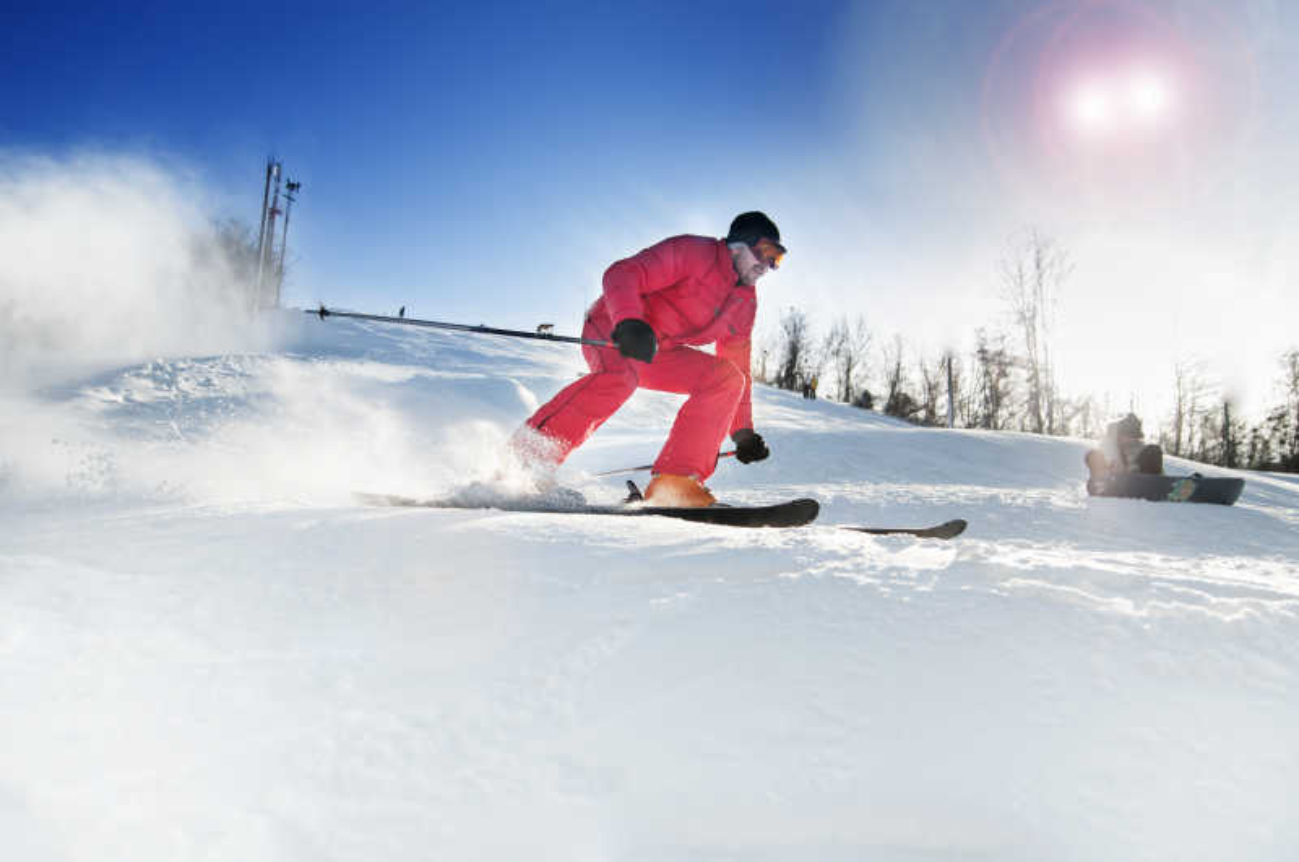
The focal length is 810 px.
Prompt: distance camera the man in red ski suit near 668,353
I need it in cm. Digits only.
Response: 334.8

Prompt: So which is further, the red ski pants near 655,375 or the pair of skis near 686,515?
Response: red ski pants

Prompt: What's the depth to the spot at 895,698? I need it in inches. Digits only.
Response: 52.4

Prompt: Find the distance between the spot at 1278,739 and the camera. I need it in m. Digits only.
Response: 1.265

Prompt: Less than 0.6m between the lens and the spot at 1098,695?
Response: No.

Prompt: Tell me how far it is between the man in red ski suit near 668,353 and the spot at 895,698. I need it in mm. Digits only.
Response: 2181

